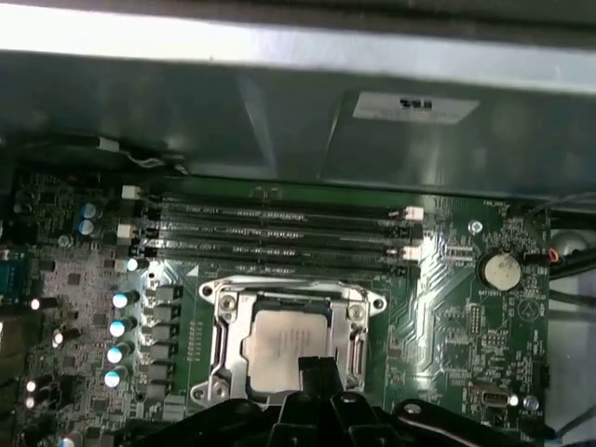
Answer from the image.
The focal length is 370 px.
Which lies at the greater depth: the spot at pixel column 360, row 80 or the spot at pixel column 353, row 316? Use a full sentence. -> Of the pair the spot at pixel column 360, row 80 and the spot at pixel column 353, row 316, the one farther out is the spot at pixel column 353, row 316.
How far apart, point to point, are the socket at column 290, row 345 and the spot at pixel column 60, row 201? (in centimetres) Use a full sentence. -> The estimated distance from the spot at pixel column 60, row 201 to the socket at column 290, row 345 is 15.1 cm.
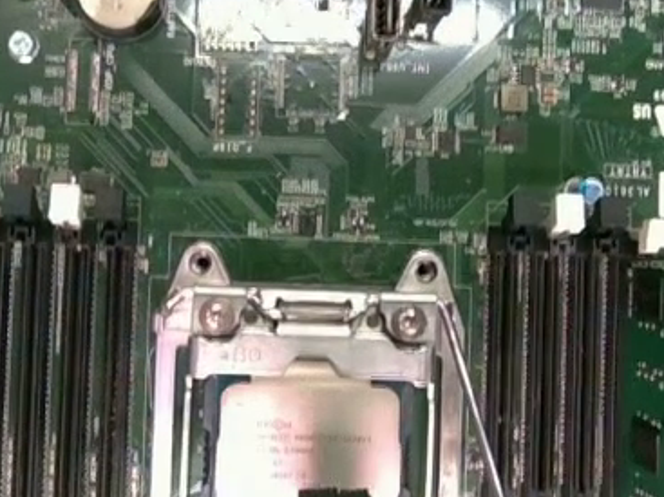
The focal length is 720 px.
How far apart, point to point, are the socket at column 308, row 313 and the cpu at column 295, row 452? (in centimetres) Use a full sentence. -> The estimated distance from the cpu at column 295, row 452 to the socket at column 308, row 313 is 3.3 cm.
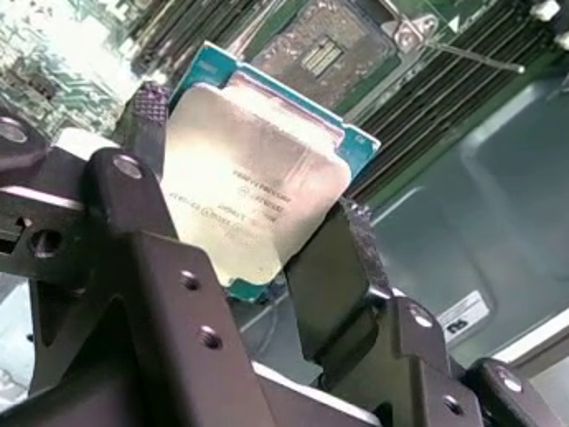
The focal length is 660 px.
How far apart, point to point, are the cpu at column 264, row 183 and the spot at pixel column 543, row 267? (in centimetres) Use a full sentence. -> The estimated distance from the spot at pixel column 543, row 267 to the cpu at column 264, row 183 is 17.4 cm.
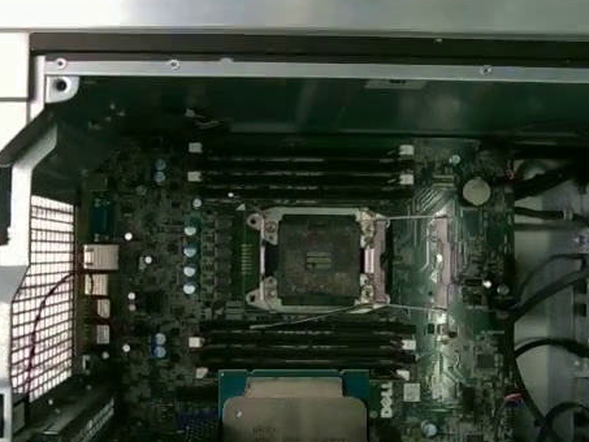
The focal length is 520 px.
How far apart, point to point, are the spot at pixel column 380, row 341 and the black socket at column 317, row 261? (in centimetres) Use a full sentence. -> The estimated distance from the black socket at column 317, row 261 to the spot at pixel column 380, row 341 is 7.1 cm.
